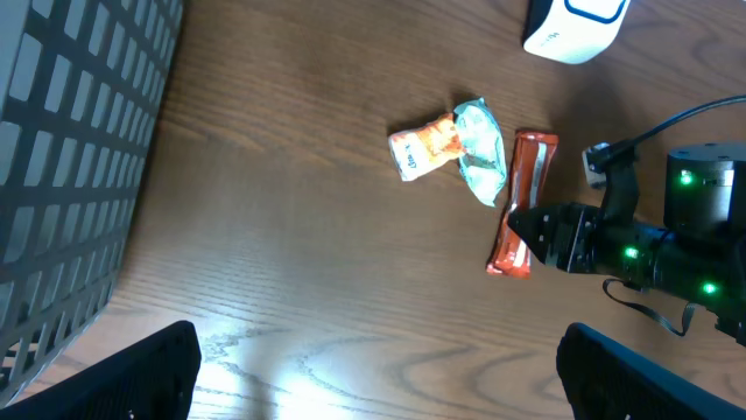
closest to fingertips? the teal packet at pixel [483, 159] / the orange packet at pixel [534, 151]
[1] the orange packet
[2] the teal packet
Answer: [2]
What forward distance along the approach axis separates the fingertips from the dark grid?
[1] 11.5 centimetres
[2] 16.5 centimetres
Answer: [1]
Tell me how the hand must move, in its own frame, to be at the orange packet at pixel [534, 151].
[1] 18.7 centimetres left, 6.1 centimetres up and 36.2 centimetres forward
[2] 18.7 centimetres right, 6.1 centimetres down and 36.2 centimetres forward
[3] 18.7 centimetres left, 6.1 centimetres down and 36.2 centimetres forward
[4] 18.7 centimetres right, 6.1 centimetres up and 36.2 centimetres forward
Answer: [2]
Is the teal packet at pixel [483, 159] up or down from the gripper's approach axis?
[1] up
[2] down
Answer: [2]
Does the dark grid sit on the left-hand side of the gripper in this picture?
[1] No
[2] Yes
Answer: [2]
